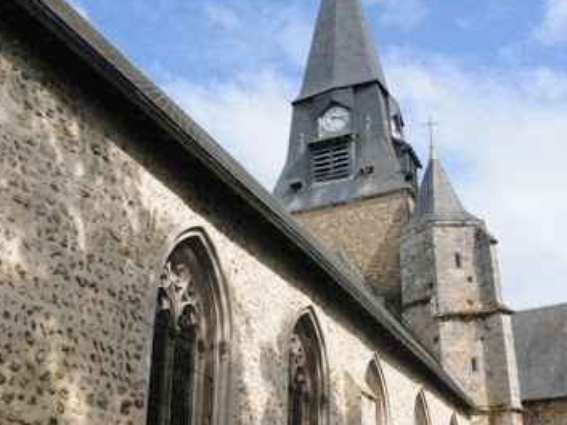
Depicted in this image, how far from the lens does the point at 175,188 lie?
8.35m

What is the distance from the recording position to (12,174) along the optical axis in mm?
5850

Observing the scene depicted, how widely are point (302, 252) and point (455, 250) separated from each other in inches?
541

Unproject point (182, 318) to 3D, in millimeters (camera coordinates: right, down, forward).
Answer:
(-1150, 1204, 8423)

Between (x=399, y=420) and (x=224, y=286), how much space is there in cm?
789

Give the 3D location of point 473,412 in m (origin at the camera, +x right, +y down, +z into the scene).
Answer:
(5.40, 5.74, 21.64)

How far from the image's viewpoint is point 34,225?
19.6ft

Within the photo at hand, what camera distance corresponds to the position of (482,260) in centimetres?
2346

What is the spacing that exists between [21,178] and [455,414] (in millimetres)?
16844

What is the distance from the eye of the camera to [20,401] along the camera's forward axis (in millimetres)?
5443

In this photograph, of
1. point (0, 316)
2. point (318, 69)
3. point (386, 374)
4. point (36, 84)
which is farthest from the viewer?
point (318, 69)

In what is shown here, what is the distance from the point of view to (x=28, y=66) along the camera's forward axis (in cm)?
635

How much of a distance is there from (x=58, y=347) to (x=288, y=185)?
24.7 meters

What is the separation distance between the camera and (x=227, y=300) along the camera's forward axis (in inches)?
355

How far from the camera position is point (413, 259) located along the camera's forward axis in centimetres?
2458

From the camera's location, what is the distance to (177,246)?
8.51 meters

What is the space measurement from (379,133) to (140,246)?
2341cm

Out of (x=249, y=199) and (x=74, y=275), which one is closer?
(x=74, y=275)

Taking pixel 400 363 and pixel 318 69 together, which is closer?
pixel 400 363

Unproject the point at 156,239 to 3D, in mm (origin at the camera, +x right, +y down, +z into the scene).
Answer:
(-1324, 285, 7747)

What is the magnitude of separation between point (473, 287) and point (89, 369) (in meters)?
18.5

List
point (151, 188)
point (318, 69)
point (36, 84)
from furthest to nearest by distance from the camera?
point (318, 69), point (151, 188), point (36, 84)

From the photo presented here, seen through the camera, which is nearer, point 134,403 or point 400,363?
point 134,403
